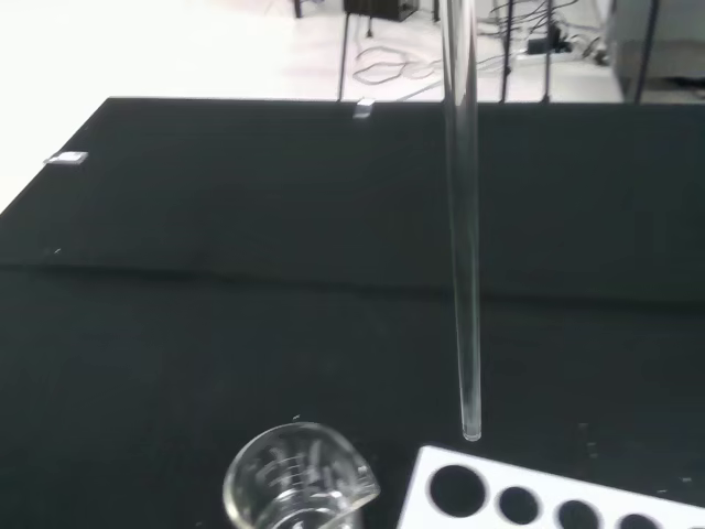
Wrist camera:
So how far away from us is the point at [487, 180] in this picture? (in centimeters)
Approx. 70.2 centimeters.
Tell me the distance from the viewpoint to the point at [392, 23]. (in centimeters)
Approx. 291.9 centimeters.
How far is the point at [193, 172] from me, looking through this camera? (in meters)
Approx. 0.750 meters.
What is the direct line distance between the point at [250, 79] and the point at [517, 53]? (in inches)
Approx. 39.6 inches.
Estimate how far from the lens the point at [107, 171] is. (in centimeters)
Approx. 76.1 centimeters.
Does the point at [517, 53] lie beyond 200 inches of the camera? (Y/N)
N.
